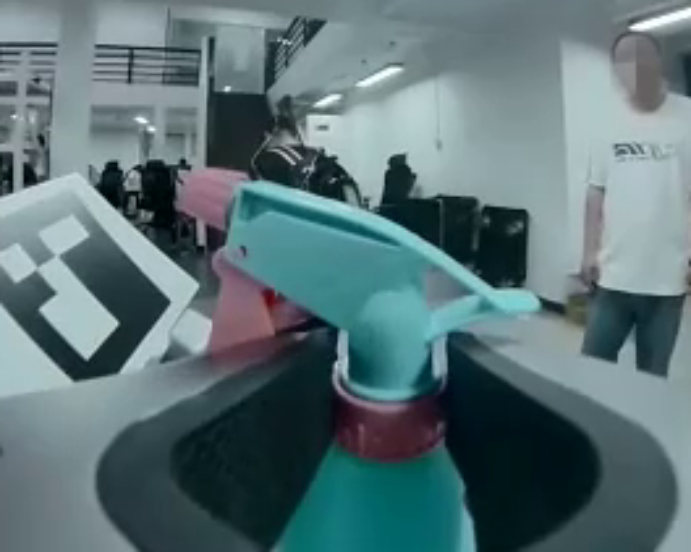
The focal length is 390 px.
The spot at x=516, y=24: less than 6.2 m from camera?
yes
The spot at x=71, y=95 or the spot at x=645, y=310: which one is nearer the camera?
the spot at x=645, y=310
Depth to the spot at x=527, y=166, please. (in m)
roughly 3.4 m
nearer the camera? the spot at x=613, y=223 or the spot at x=443, y=129
the spot at x=613, y=223
